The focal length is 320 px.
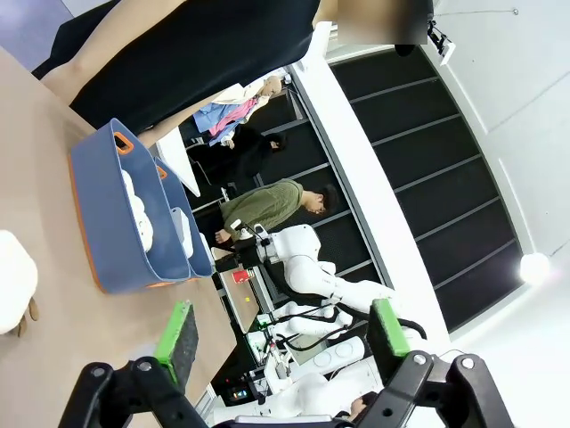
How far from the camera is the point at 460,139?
17.938 ft

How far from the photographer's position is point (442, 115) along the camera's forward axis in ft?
18.10

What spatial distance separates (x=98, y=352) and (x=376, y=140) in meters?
5.66

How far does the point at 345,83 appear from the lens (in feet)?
18.28

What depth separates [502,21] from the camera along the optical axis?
3484 millimetres

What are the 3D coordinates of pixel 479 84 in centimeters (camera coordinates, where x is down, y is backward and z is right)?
(-242.0, -472.6, 350.9)

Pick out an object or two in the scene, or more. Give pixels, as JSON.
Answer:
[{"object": "red sign", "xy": [240, 275]}]

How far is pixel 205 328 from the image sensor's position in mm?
805

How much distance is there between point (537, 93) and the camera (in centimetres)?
356.3

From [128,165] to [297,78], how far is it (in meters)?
5.59

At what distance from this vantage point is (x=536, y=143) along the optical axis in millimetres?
4011

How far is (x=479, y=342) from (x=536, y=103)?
401.2cm

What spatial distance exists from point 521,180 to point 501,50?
231.7 centimetres

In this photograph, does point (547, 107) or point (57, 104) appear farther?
point (547, 107)

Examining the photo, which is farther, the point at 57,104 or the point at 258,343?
the point at 258,343

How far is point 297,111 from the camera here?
5.81m

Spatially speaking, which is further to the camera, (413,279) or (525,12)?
(413,279)

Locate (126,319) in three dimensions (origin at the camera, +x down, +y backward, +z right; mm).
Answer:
(158, -449, -248)
